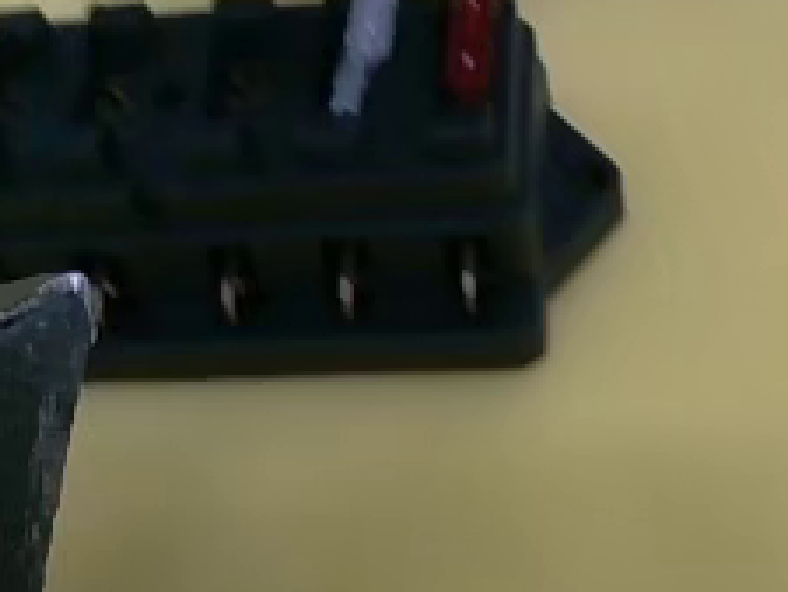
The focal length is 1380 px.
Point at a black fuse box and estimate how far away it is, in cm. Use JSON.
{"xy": [264, 232], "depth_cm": 16.0}
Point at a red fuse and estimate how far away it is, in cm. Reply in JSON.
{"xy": [474, 12], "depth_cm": 16.1}
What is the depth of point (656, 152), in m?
0.19
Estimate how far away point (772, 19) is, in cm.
20.0
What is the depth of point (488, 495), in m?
0.15
